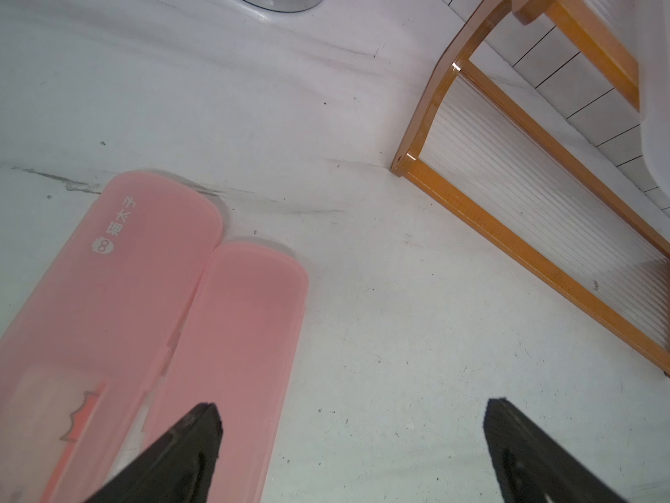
Relative to the TCP, is the pink case at column 30, row 437 off to the right?
1. Yes
2. No

2. No

Looking at this photo, what's the depth of the pink case at column 30, row 437?
1. 14.7 centimeters
2. 37.8 centimeters
3. 23.5 centimeters
4. 60.7 centimeters

1. 14.7 centimeters

